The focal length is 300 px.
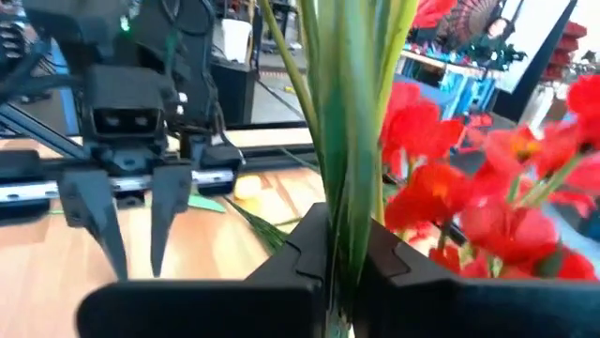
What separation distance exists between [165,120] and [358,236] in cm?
19.9

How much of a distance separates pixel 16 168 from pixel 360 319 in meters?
0.235

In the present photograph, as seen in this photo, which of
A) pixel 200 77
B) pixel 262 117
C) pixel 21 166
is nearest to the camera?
pixel 21 166

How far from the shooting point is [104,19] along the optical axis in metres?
0.218

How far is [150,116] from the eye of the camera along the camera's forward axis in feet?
0.712

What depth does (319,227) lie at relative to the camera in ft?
0.271

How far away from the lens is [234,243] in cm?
42.4

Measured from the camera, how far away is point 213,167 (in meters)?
0.276

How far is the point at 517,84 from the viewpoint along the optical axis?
3.411m

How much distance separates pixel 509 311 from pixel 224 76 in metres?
2.749

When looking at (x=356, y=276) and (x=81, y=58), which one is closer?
(x=356, y=276)

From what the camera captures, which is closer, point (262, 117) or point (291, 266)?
point (291, 266)

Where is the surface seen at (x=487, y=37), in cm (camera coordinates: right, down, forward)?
(193.5, -133.8, 308.4)

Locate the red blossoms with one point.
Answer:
(487,207)

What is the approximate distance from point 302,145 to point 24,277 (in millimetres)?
530

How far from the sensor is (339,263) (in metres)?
0.080

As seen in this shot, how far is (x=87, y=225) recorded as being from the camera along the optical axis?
213mm

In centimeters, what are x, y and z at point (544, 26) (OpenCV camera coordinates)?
(258.9, -148.0, 316.1)
